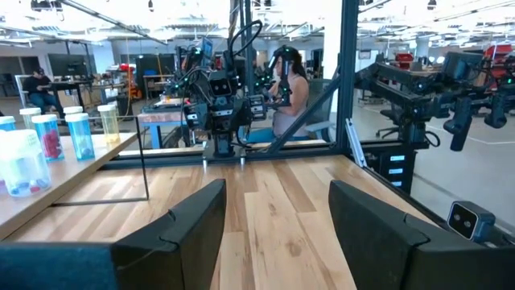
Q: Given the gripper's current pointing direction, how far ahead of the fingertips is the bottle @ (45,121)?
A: I'd say 24.4 centimeters.
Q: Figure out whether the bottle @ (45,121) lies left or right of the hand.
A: Left!
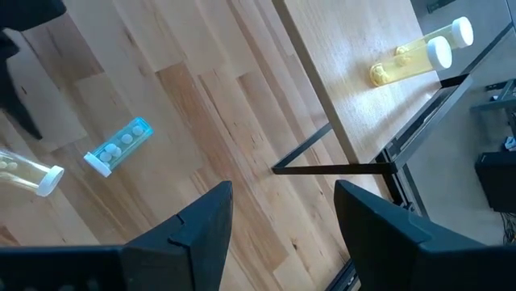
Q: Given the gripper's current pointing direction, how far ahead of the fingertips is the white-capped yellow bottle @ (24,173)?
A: I'd say 10.5 centimeters.
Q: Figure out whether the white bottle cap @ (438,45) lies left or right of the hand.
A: Right!
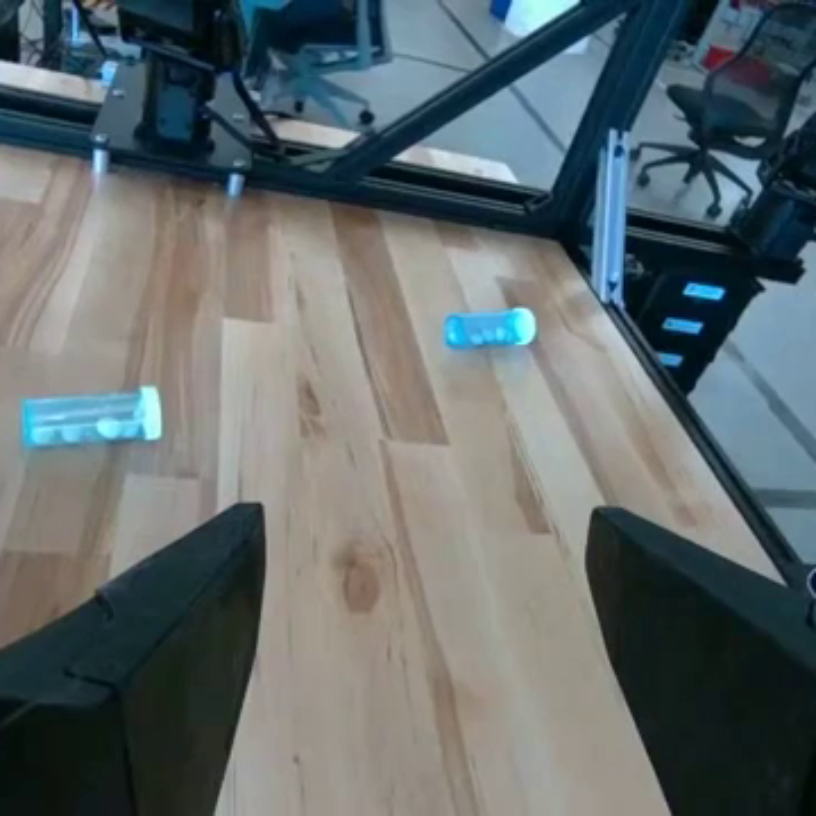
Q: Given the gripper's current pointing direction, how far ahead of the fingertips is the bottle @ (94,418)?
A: I'd say 23.8 centimeters.
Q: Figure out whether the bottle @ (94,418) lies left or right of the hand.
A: Left!
